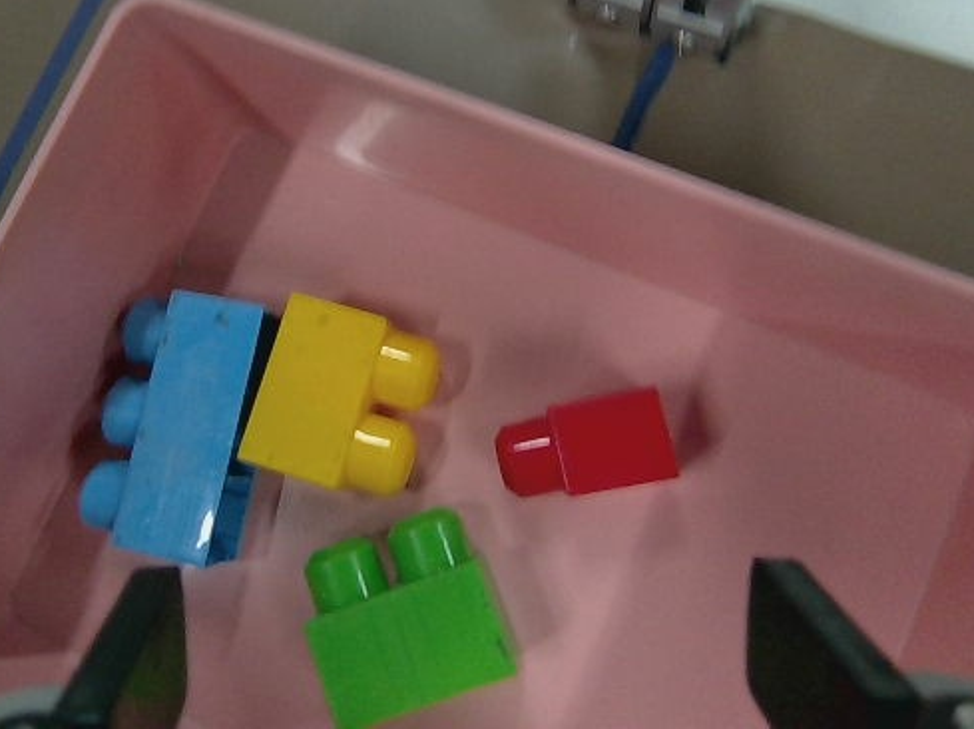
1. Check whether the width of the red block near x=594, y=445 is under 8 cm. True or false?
True
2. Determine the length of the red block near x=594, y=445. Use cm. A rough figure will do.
Approximately 6 cm
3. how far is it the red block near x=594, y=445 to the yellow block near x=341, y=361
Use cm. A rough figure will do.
Approximately 10 cm
